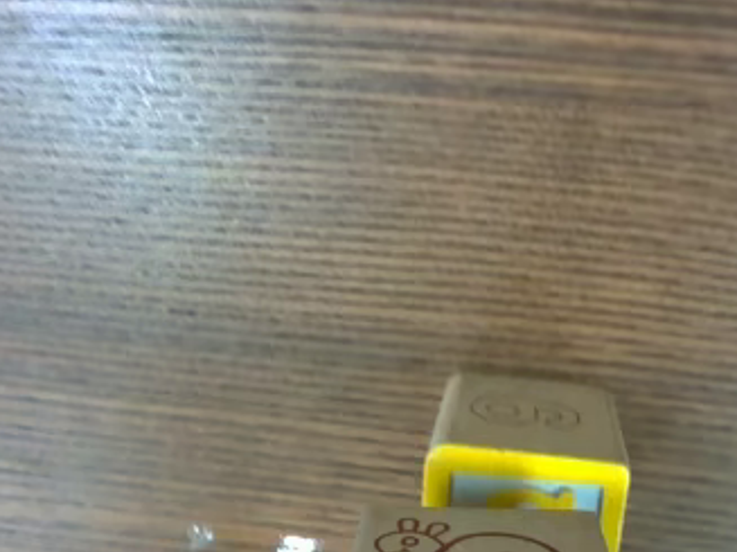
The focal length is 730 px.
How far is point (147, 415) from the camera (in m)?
0.14
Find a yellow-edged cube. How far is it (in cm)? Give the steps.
Location: (528, 449)
Endpoints: (437, 428), (627, 482)
Size in the image = √((627 - 437)² + (482 - 428)²) = 198 px
Actual size ≈ 3.1 cm
Depth = focal length · actual size / size in the image = 730 · 3.1 / 198 = 11.4 cm
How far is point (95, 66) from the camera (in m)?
0.12
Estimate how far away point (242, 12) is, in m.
0.12
